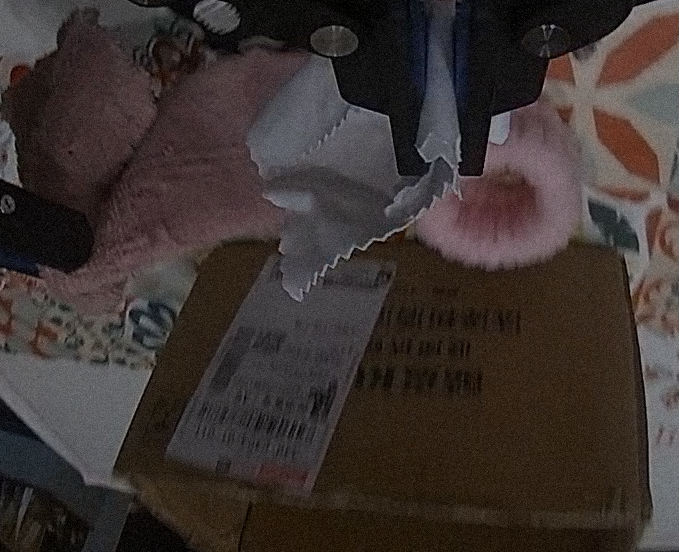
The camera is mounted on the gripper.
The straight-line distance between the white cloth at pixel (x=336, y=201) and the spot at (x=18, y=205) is 9.0 centimetres.
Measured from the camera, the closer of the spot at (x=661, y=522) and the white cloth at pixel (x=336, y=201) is the white cloth at pixel (x=336, y=201).
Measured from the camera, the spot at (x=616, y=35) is 21.2 centimetres away.
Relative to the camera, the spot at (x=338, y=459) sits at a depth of 23.0 centimetres.
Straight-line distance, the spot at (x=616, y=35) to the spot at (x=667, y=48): 2.3 centimetres.
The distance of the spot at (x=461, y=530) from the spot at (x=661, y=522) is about 31.9 centimetres.
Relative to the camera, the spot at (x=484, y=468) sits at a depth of 21.2 centimetres.
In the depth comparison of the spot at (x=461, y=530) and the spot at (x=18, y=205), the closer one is the spot at (x=18, y=205).
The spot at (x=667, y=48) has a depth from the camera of 20.8 centimetres.
